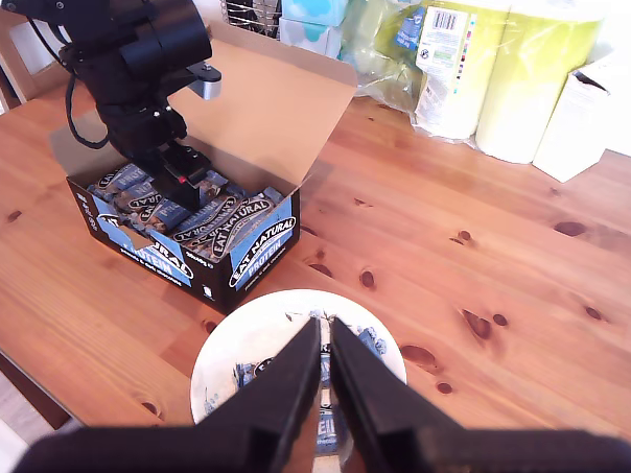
* **distance camera to the plate located at x=238, y=346 (cm):** 47.2
* **camera depth of pixel x=578, y=34 (cm):** 58.8
* **3D dist the plate located at x=238, y=346 to pixel x=415, y=323 (cm):** 19.2
